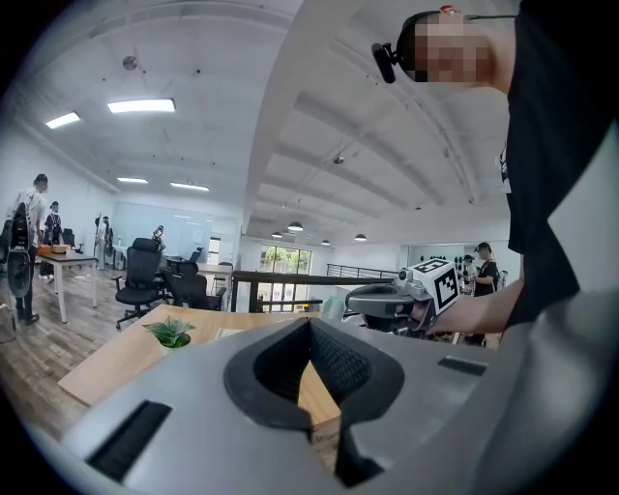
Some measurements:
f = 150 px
From the lens, pixel (241, 166) is about 4.03 m away.
The distance of pixel (306, 139) from pixel (242, 250) is about 5.46 m.
Pixel (423, 303) lies at a distance from pixel (231, 190) of about 6.42 m.
The picture puts pixel (231, 190) at a depth of 5.20 m.
Pixel (371, 205) appears at a camera distance of 5.64 m.
